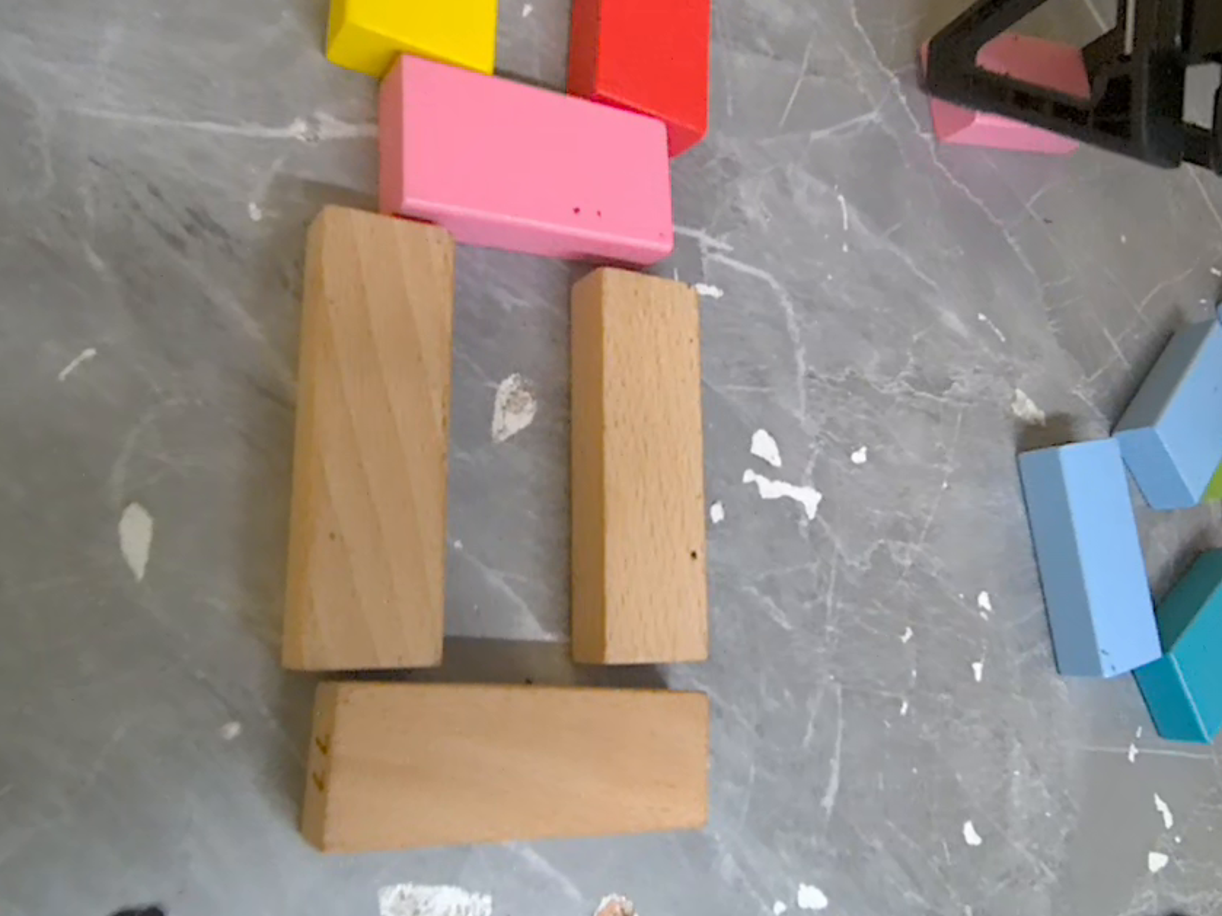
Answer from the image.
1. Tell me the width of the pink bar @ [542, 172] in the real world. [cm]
Approximately 3.1 cm.
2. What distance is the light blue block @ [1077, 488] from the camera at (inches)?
Approximately 10.6 in.
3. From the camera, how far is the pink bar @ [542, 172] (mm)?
Approximately 194 mm.
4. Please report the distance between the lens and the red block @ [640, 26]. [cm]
Approximately 21.5 cm.
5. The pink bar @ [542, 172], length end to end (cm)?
Approximately 6.1 cm.
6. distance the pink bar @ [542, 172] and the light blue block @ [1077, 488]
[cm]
Approximately 17.2 cm.
